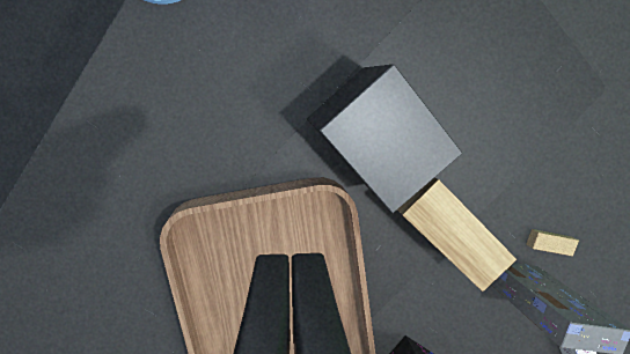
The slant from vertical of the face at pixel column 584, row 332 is 90°.
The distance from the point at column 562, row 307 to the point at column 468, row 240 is 11.9 cm.
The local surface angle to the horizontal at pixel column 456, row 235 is 0°.
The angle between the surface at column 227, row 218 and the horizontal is 0°.
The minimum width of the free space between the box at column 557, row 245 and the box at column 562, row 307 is 2.5 cm.
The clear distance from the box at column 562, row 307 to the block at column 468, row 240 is 4.9 cm.
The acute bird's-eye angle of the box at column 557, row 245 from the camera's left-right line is 13°.
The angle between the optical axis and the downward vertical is 17°.
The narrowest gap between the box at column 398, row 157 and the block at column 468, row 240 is 1.2 cm.
